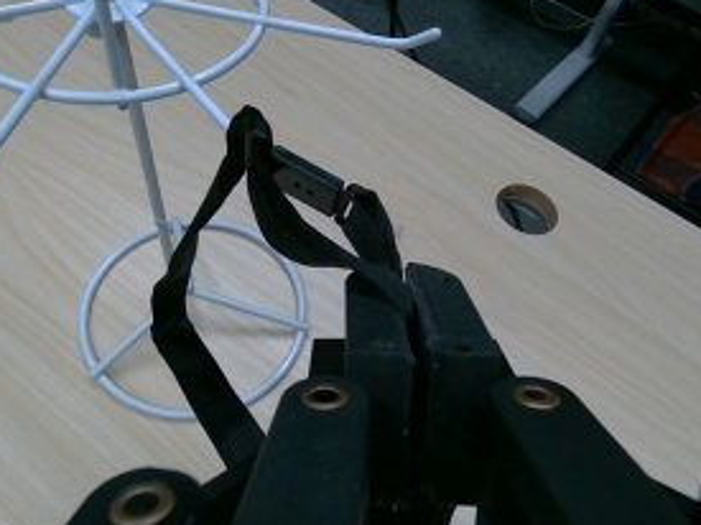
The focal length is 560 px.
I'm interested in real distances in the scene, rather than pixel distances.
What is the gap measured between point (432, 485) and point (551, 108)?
153.5cm

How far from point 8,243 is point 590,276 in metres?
0.40

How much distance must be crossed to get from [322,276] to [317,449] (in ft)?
1.02

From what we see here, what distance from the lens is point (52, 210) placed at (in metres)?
0.37

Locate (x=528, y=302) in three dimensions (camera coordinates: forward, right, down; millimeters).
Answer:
(381, 123, 27)

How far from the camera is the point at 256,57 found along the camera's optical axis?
0.49 m

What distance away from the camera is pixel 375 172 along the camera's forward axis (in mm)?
429

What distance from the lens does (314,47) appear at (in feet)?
1.66

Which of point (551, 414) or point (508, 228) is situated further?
point (508, 228)

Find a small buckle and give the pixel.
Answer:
(307, 182)

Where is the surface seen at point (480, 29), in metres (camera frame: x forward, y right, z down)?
(1.664, 0.387, -0.695)

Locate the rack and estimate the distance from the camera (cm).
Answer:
(149, 159), 24.2 cm

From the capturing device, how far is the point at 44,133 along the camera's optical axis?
41.0 cm

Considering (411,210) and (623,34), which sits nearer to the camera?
(411,210)

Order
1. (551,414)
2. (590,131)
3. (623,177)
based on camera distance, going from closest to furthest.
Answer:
(551,414)
(623,177)
(590,131)

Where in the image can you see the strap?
[197, 340]

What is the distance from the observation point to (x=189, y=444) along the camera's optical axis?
302 millimetres

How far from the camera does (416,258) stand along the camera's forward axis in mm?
390

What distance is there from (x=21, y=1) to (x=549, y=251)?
49.6 cm

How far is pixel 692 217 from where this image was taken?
1.10 metres
